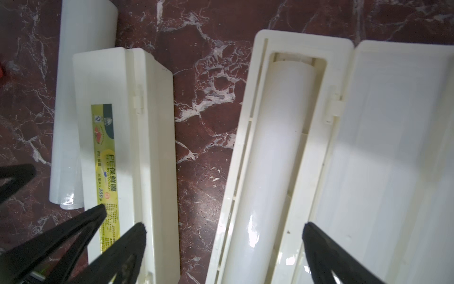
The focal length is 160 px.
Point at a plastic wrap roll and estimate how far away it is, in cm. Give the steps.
Position in the image: (290, 76)
Edges: (246, 169), (290, 179)
Span in pixels = sqrt((290 - 246)**2 + (179 - 169)**2) = 45 px
True span ~ 4.8 cm
Distance from the camera = focal length * true span / span in pixels = 160 * 4.8 / 45 = 17.1 cm
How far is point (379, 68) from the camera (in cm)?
14.1
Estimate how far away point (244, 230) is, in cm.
18.3
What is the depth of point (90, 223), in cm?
12.9
